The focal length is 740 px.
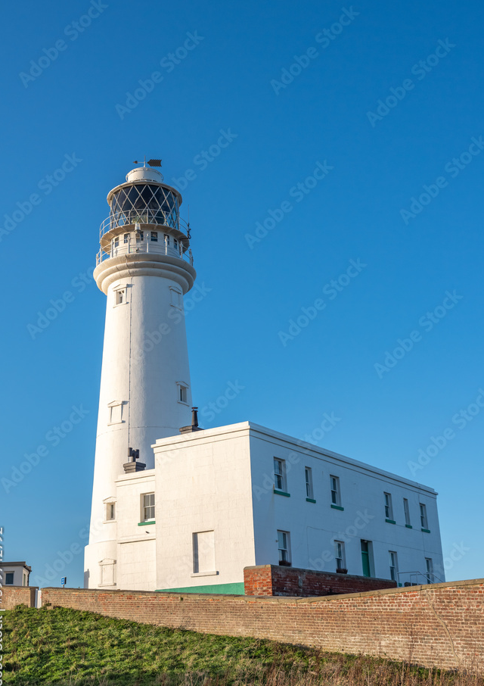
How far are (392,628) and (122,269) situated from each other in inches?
862

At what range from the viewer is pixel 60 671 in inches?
677

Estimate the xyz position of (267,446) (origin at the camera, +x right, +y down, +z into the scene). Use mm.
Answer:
(894, 3643, 26101)

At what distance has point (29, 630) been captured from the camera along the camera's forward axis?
69.5 feet

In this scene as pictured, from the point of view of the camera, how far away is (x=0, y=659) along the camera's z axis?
18.1 metres

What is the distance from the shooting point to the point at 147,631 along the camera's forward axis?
20792 millimetres

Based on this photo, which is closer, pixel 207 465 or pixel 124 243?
pixel 207 465

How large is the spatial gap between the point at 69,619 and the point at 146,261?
1688cm

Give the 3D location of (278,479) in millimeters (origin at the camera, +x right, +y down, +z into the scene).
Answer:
(1305, 4856, 26325)

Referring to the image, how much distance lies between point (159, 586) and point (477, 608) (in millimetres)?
12878

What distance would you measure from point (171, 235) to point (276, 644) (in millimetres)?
21784

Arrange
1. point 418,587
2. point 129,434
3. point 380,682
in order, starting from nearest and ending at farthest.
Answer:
point 380,682 < point 418,587 < point 129,434

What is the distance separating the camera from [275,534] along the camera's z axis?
2503 centimetres

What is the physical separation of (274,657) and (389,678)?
138 inches

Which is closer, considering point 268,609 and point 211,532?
point 268,609

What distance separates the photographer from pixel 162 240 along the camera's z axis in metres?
35.4

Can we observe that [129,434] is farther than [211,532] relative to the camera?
Yes

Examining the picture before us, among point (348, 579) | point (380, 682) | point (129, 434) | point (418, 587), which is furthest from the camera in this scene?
point (129, 434)

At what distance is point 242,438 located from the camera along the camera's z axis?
999 inches

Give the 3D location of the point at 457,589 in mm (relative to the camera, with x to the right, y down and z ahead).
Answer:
(4898, 5582, 16794)

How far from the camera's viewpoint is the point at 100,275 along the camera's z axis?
3575 centimetres

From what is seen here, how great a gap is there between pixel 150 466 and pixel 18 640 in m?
11.4

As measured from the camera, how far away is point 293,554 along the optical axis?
1008 inches
